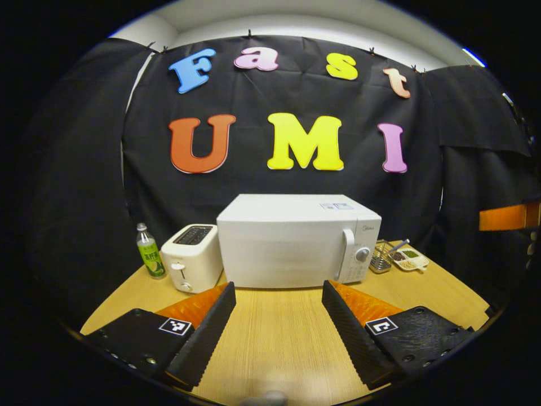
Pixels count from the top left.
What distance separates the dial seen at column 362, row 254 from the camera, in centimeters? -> 38.9 cm
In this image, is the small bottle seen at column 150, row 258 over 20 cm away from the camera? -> Yes
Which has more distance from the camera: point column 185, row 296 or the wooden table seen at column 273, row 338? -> Point column 185, row 296
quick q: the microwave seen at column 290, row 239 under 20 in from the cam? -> Yes
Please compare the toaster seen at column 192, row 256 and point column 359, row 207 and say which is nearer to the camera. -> The toaster seen at column 192, row 256
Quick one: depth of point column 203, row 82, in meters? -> 0.616 m
